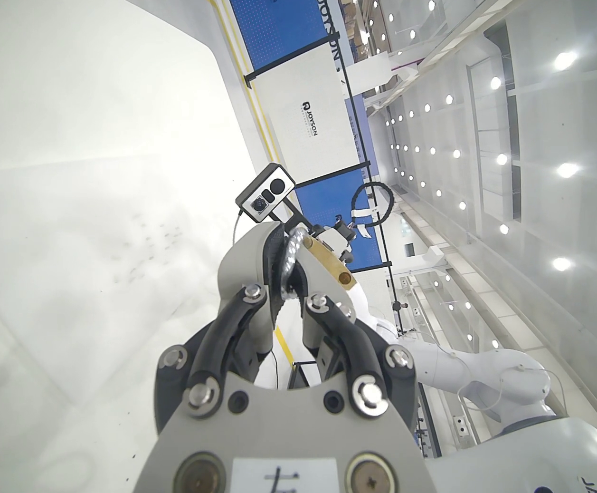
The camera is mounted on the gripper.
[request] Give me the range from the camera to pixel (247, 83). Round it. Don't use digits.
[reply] nine feet
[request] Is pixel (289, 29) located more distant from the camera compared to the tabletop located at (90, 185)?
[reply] yes
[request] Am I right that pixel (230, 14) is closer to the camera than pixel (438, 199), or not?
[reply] yes
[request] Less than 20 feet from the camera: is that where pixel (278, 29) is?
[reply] yes
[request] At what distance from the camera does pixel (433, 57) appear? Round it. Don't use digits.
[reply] twenty-five feet
